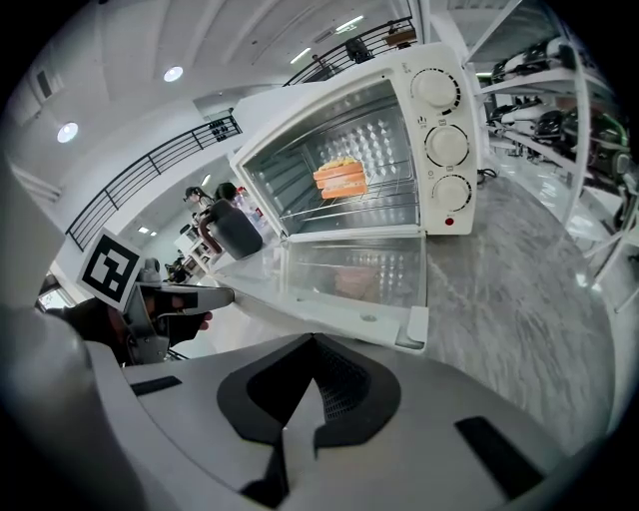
- depth check: the surface at (280,144) vs the surface at (196,165), which is farther
Reply in plain English.
- The surface at (196,165) sits farther back.
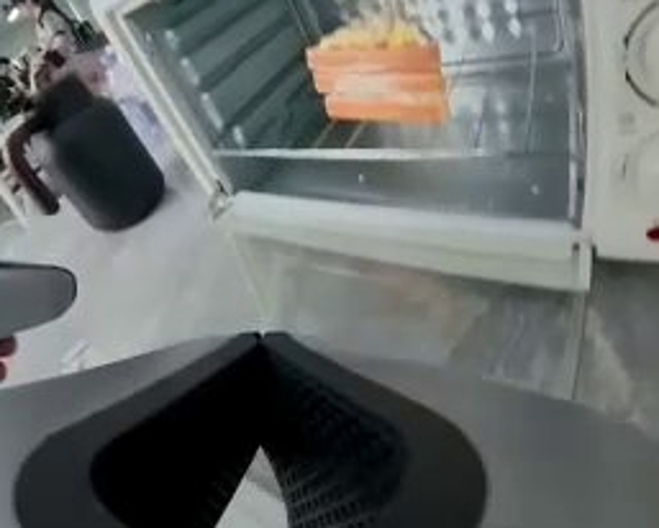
- depth check: the surface at (370,411) vs the surface at (385,29), which is farther
Reply in plain English.
- The surface at (385,29) sits farther back.
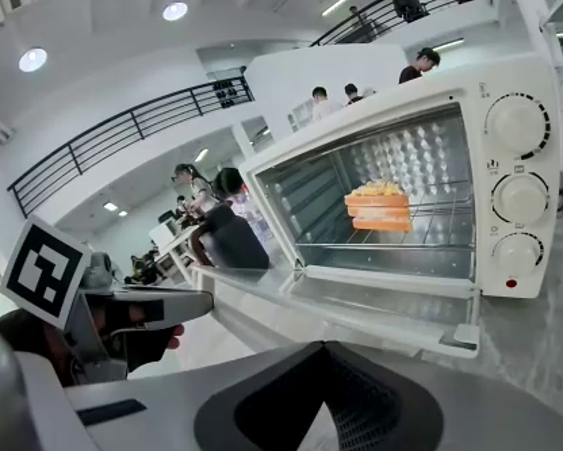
- depth check: the surface at (494,207) vs the surface at (413,132), which is farther
Reply in plain English.
- The surface at (413,132) sits farther back.
